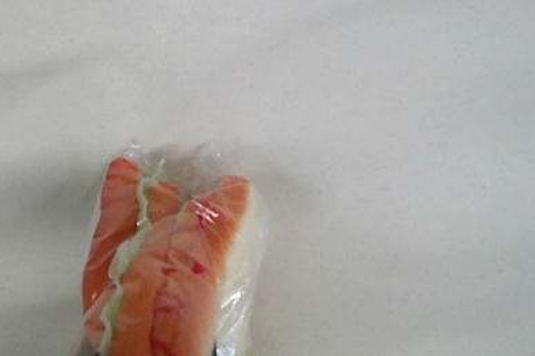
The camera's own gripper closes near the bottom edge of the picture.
What direction, left or right, puts the gripper in line with the tray @ (408, 93)?
right
How far is it from the fingertips to the sandwich @ (162, 297)? Roughly is fine.
approximately 0.03 meters
I'd like to know the vertical offset, gripper frame, from my fingers' line to the tray @ (408, 93). Roughly is fine.
up 0.08 meters
How deep is the tray @ (408, 93) relative to the fingertips, in the gripper's pointing direction? Roughly is fine.
approximately 0.06 meters
